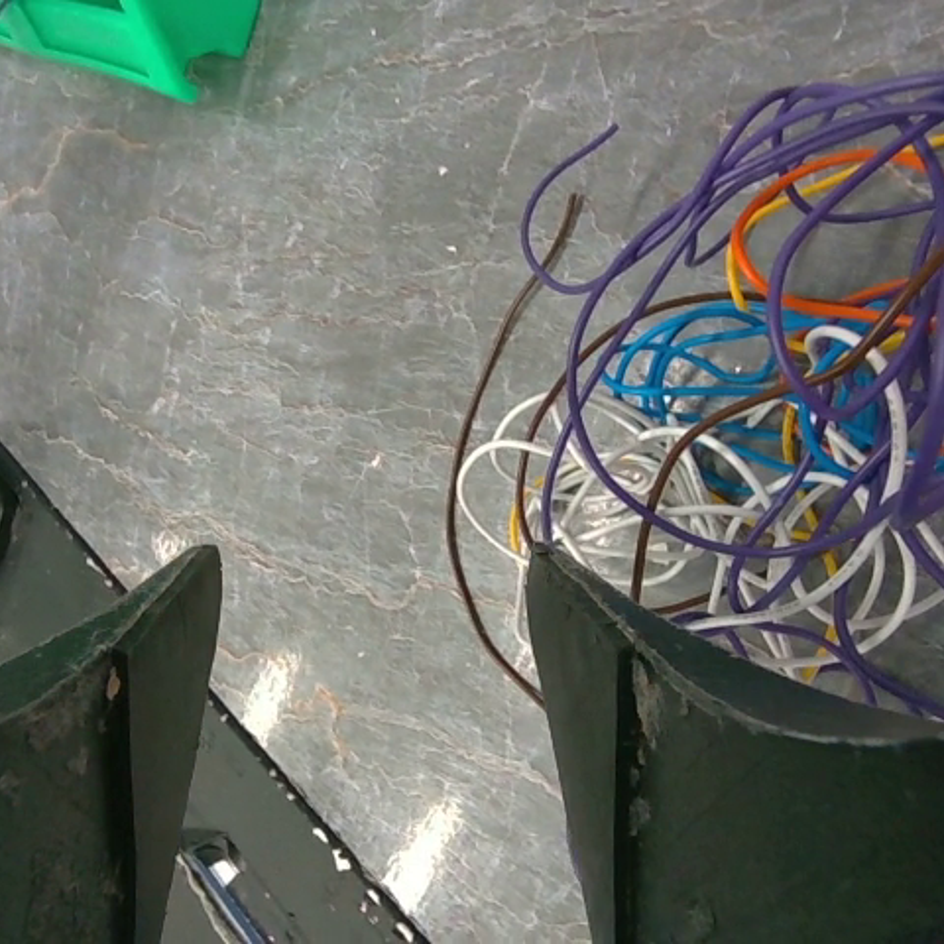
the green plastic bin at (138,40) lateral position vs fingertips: left: 8 centimeters
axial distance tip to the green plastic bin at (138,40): 21 centimeters
